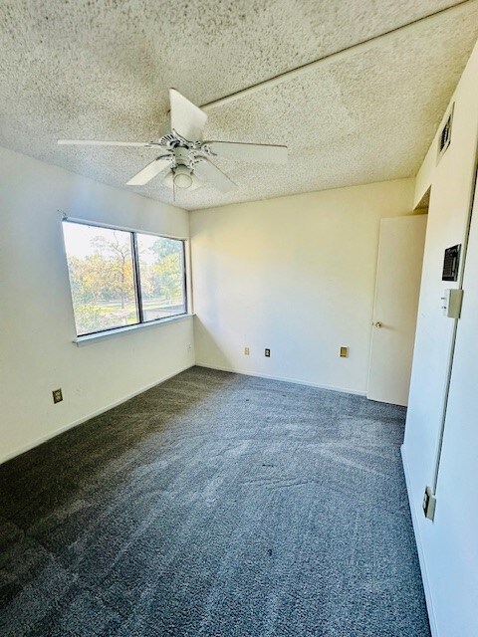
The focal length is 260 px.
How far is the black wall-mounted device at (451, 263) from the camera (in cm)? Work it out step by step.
Edge pixels: (453, 245), (449, 281)
Physical size ≈ 16.0 cm
Size in pixels = √((453 − 449)² + (281 − 245)²) = 36 px
Distance = focal length × physical size / size in pixels = 260 × 16.0 / 36 = 115.6 cm
